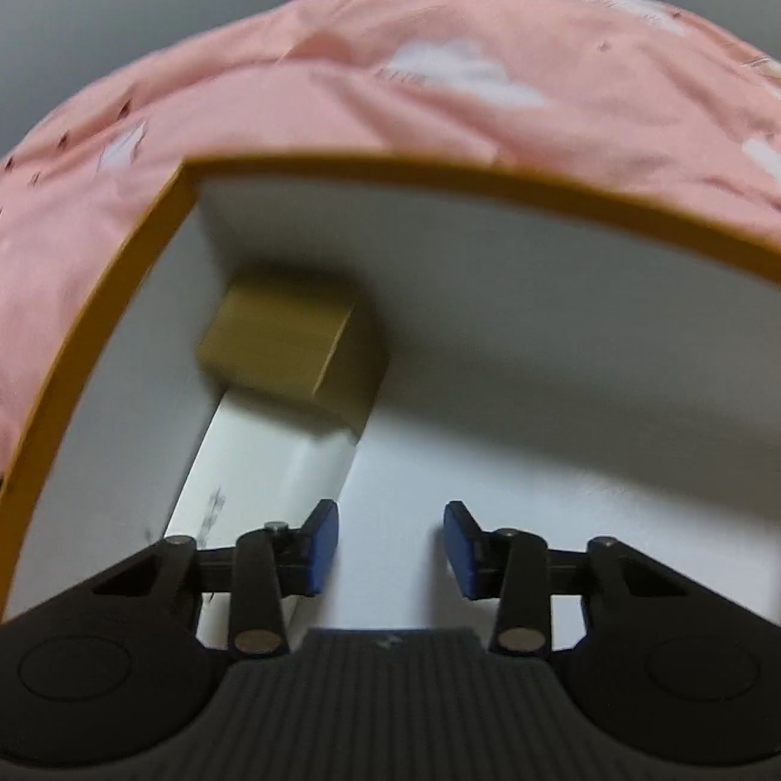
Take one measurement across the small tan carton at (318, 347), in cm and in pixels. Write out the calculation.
Physical span ≈ 7.8 cm
Edges: (217, 308), (383, 373)
Apparent span = sqrt((383 - 217)^2 + (373 - 308)^2) = 178 px
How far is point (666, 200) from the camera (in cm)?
21.3
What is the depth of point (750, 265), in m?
0.082
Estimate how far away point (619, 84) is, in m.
0.254
